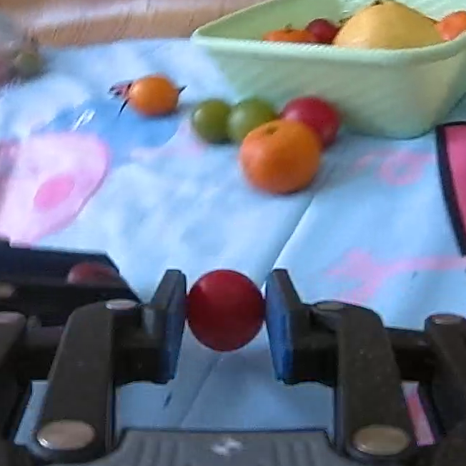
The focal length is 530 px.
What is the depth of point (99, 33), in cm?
64.3
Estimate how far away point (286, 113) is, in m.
0.282
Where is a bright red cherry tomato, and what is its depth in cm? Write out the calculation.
Location: (226, 309)
Endpoints: (226, 269), (226, 352)
Size in pixels = 352 - 269 = 83 px
Actual size ≈ 2.2 cm
Distance from the camera = focal length · actual size / size in pixels = 530 · 2.2 / 83 = 14.0 cm
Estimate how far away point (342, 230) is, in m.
0.219
